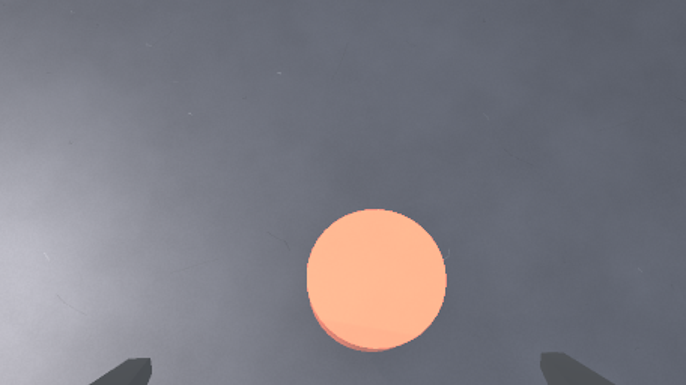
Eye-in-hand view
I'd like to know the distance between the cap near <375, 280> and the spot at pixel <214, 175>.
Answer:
8.1 cm.
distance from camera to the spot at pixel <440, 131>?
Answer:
23.3 cm.
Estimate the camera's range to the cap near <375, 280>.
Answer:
18.7 cm.
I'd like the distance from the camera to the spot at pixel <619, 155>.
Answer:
23.2 cm.
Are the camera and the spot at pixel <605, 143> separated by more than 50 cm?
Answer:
No.
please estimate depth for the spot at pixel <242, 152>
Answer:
22.8 cm.
